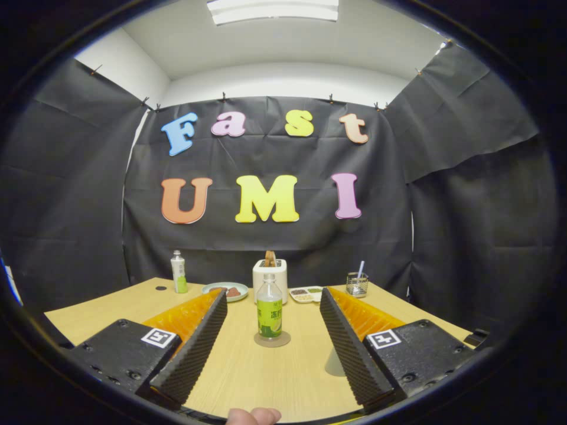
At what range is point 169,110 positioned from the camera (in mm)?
975

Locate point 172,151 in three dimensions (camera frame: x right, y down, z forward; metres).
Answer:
(-0.667, -0.428, 0.949)

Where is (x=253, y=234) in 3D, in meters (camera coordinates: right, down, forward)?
(-0.151, 0.126, 0.936)

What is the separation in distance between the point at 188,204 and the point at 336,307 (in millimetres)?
990

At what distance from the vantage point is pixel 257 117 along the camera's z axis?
1017 millimetres

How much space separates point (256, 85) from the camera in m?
1.119

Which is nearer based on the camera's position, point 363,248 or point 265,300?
point 265,300

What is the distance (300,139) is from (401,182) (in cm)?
69.5

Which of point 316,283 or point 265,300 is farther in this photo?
point 316,283

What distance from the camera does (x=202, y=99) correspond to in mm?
1078

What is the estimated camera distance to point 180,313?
8.6 centimetres

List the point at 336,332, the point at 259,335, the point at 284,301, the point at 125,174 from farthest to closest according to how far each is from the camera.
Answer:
the point at 125,174 > the point at 284,301 > the point at 259,335 > the point at 336,332

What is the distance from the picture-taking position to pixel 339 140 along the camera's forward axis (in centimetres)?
102.4

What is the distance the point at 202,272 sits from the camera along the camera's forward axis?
2.877 feet

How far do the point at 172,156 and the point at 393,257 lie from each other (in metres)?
1.483

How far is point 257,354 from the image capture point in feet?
0.967

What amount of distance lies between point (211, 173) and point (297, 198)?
19.22 inches
